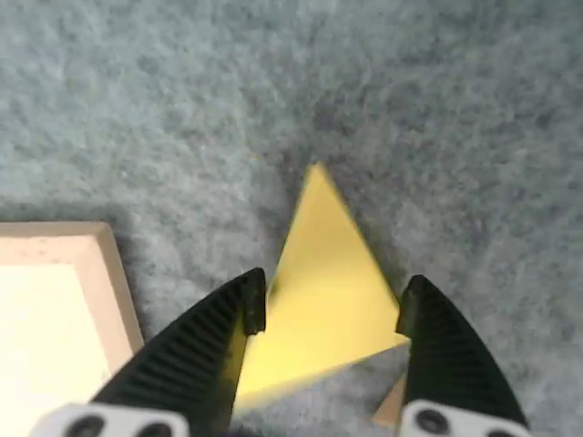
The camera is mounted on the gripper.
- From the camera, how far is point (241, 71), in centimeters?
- The camera is 10.3cm from point (241, 71).
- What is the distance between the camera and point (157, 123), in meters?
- The camera is 0.110m from point (157, 123).
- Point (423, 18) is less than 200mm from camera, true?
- Yes.
